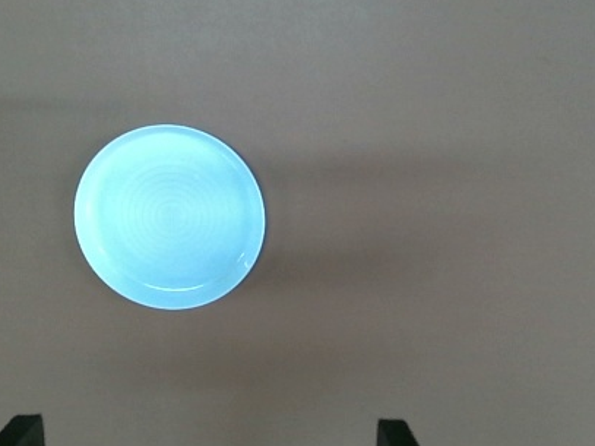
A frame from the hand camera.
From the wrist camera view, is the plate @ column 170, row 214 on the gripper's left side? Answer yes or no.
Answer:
Yes
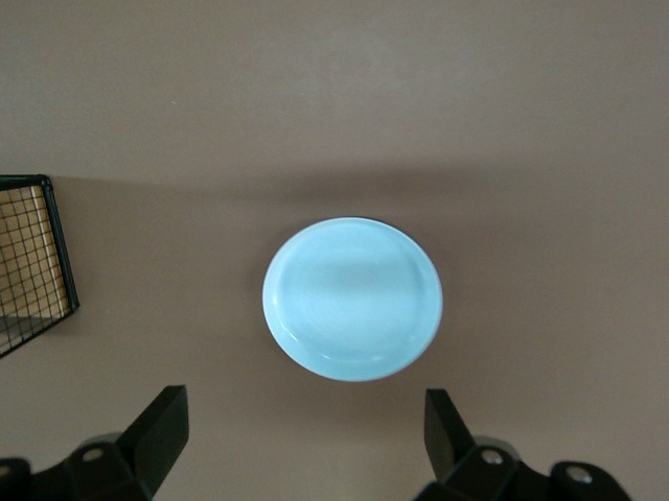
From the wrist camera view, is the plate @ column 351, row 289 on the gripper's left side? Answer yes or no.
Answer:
No
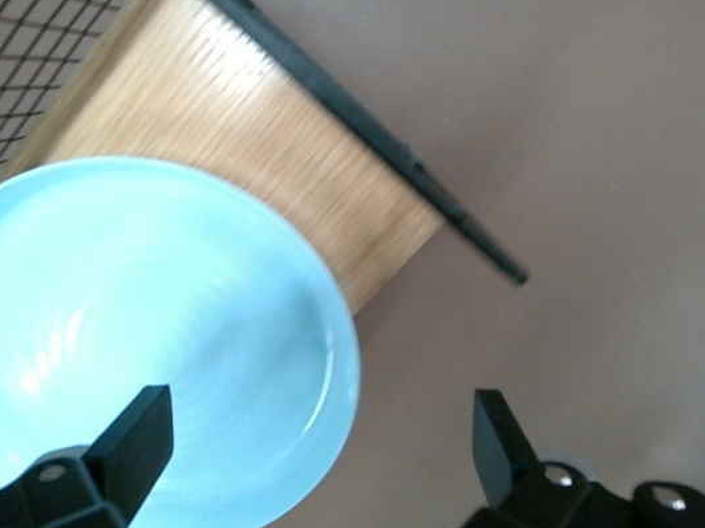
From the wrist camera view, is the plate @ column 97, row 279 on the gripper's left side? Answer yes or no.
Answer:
Yes
